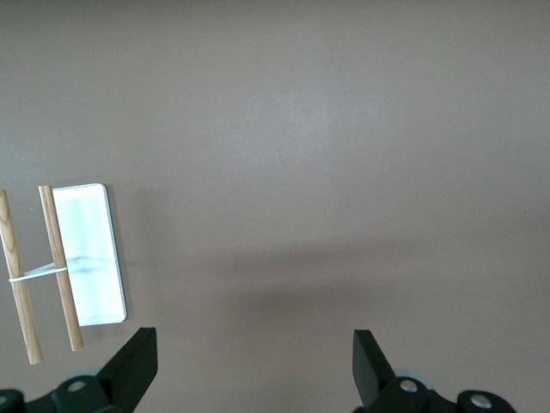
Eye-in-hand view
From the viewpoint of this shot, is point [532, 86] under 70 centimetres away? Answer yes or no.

Yes.

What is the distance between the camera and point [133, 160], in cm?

54.9 centimetres.

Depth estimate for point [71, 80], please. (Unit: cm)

54.1 centimetres.

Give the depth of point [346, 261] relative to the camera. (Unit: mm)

545 millimetres.

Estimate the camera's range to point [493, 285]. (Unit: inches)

21.0 inches.

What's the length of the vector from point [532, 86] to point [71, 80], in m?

0.723 metres.

